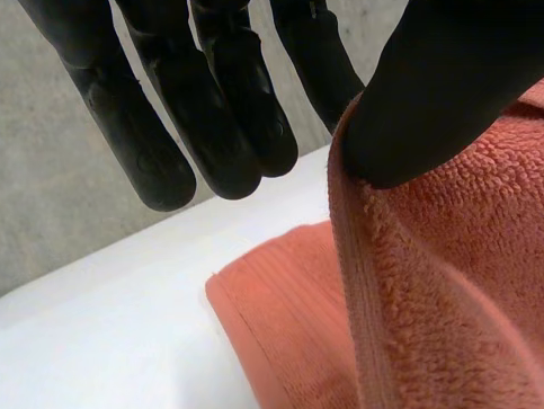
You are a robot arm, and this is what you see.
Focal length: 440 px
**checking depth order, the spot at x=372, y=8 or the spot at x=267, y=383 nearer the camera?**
spot at x=267, y=383

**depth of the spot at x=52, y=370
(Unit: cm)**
36.6

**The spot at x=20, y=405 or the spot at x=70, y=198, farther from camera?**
spot at x=70, y=198

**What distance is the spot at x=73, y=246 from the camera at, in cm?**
65.9

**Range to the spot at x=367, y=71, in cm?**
70.5

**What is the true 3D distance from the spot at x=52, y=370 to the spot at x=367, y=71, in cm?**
59.1

